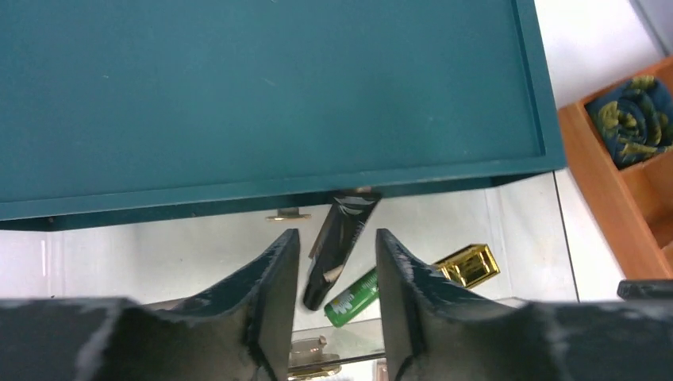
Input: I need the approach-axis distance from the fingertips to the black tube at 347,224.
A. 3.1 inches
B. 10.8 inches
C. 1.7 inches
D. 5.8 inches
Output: C
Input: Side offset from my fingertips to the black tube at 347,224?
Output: 0.2 inches right
